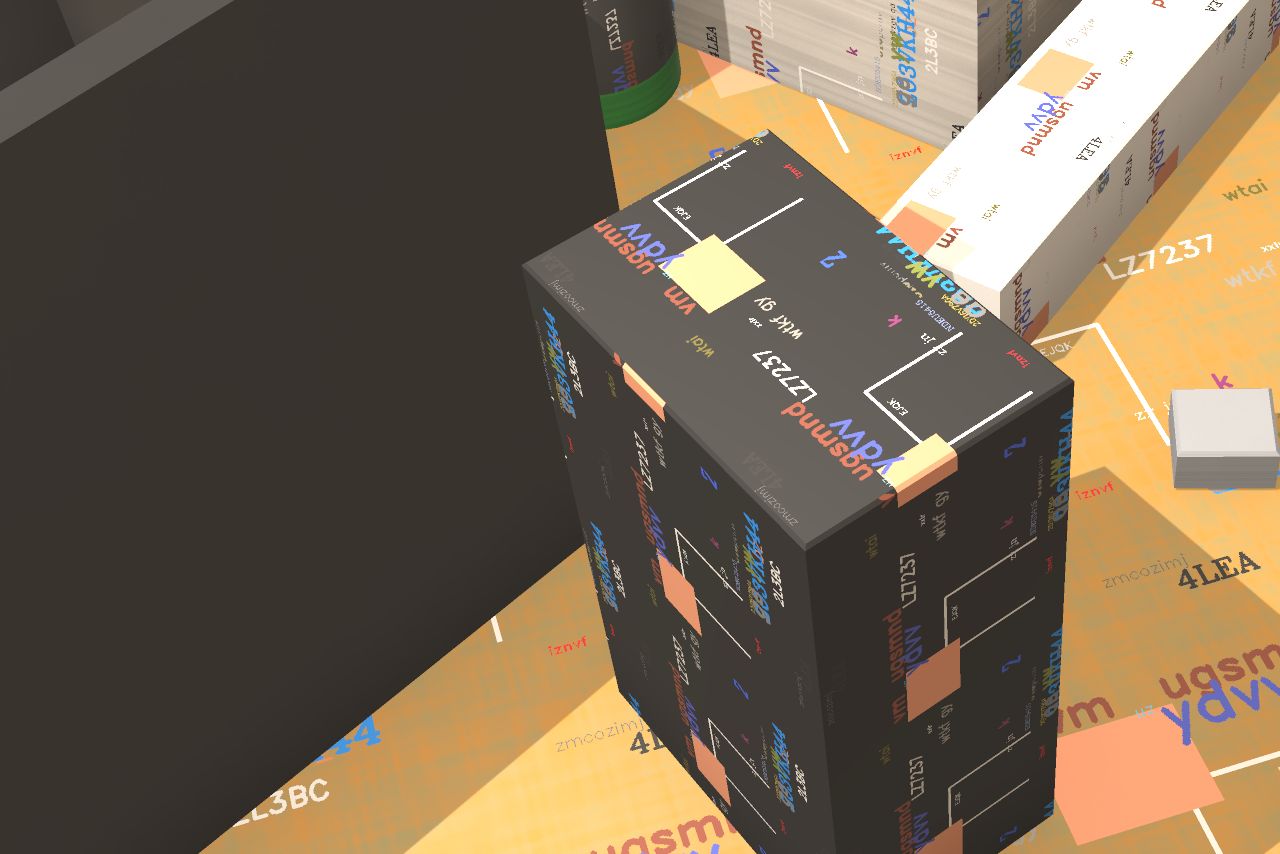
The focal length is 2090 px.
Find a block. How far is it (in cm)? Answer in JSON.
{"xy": [1223, 438], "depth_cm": 56.7}
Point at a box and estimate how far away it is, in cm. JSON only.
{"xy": [1079, 147], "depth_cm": 61.6}
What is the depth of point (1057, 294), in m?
0.620
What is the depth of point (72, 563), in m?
0.454
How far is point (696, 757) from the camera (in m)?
0.520
